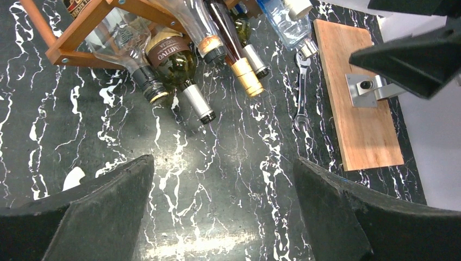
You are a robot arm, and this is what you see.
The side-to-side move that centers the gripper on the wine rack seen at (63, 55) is 18.8 centimetres left.
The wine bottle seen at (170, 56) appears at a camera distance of 39.0 centimetres.
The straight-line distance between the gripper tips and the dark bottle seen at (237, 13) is 39.9 centimetres.
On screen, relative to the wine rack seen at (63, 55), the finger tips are lower.
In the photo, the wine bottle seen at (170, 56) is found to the left of the gripper.
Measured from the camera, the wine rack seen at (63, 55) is 27.1 centimetres away.
